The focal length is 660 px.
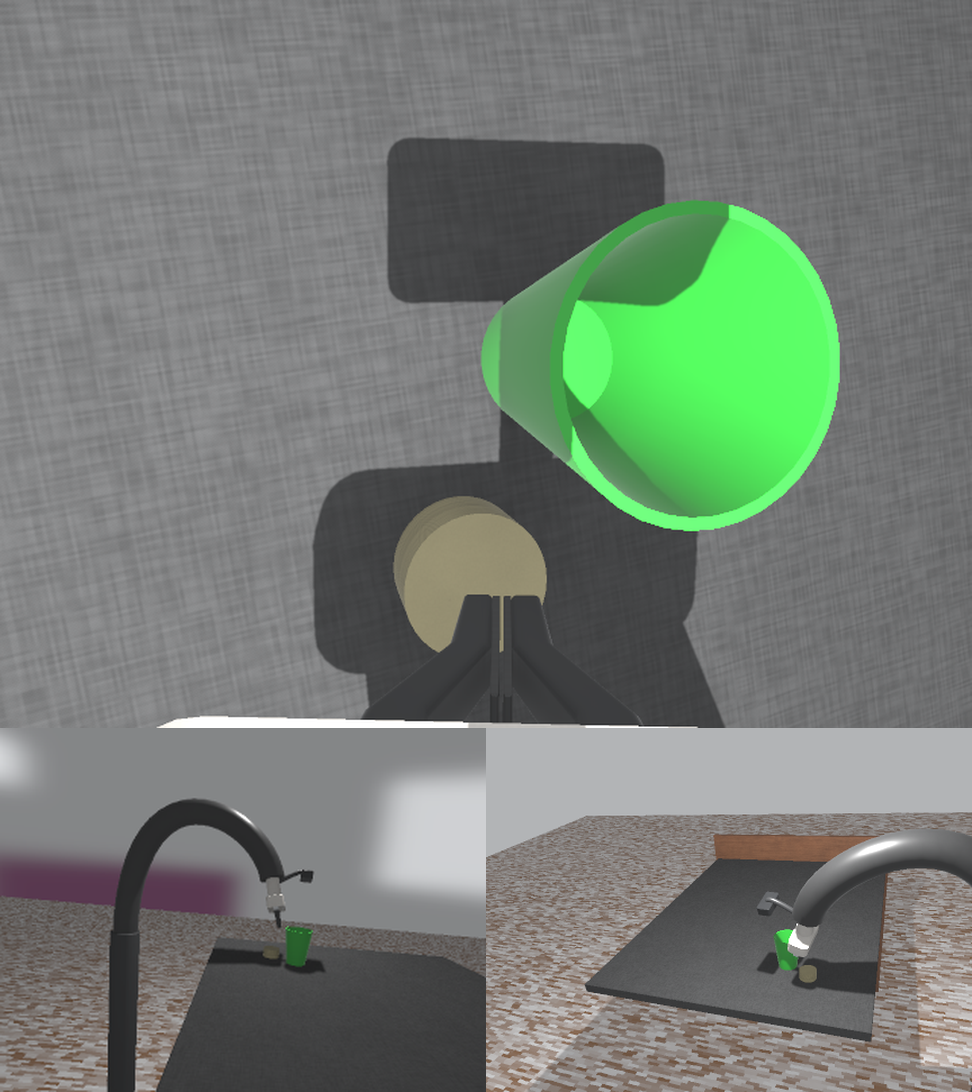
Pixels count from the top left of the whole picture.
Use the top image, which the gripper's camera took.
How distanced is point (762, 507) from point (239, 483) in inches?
6.20

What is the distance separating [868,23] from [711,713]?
0.293m

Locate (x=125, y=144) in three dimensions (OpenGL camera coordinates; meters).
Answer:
(-0.111, 0.068, -0.203)

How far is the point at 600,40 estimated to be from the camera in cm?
24.5

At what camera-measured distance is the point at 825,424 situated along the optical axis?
15.9 centimetres

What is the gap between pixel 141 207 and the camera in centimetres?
20.5

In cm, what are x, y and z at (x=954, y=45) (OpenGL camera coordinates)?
(20.6, 14.0, -29.0)

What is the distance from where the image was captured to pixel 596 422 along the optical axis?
230mm

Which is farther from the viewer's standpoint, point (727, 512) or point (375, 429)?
point (375, 429)

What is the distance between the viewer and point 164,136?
0.206 meters

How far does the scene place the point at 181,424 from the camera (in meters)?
0.210

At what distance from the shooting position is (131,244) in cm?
20.5

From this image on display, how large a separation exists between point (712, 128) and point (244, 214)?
0.584ft

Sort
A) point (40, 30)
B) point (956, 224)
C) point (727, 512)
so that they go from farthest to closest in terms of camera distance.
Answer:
1. point (956, 224)
2. point (40, 30)
3. point (727, 512)

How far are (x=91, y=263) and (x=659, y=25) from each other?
0.709 ft

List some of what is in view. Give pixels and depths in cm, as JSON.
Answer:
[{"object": "cylinder", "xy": [462, 565], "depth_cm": 21.0}, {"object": "cup", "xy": [674, 364], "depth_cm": 21.2}]

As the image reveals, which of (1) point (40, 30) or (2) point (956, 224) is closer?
(1) point (40, 30)

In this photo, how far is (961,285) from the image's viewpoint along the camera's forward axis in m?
0.295
